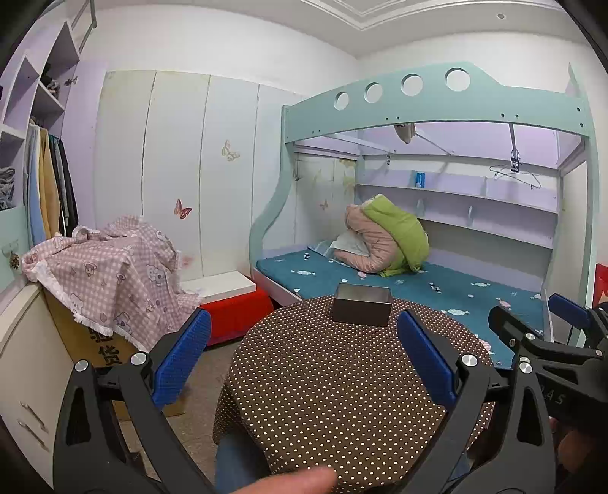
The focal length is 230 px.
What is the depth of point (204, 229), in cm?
150.8
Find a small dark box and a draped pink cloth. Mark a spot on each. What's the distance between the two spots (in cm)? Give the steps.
Small dark box: pixel (362, 309), depth ≈ 53.7 cm
Draped pink cloth: pixel (110, 274), depth ≈ 56.5 cm
Gap in the image plane ≈ 77.9 cm
Depth gap = 56.5 - 53.7 = 2.8 cm
Total distance = √(gap in the image plane² + depth gap²) = √(77.9² + 2.8²) = 78.0 cm
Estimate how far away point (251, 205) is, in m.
1.692
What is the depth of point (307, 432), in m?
0.259
